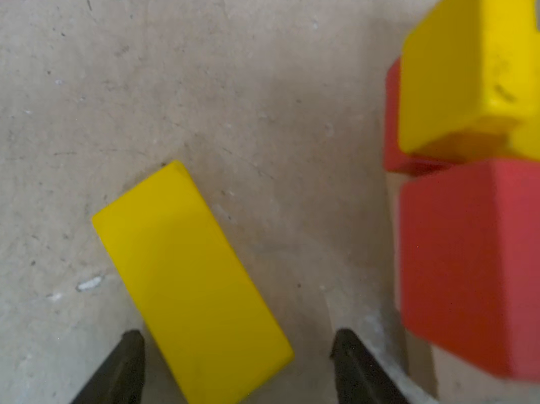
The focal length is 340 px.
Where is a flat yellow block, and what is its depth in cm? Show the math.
Pixel: (192, 291)
Opposite edges: (145, 321), (241, 263)
Size in the image = sqrt((241 - 145)^2 + (321 - 263)^2) = 112 px
Actual size ≈ 2.8 cm
Depth = focal length * actual size / size in the image = 340 * 2.8 / 112 = 8.5 cm
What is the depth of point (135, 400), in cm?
8.4
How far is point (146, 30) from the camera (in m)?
0.118
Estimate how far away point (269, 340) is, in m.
0.088
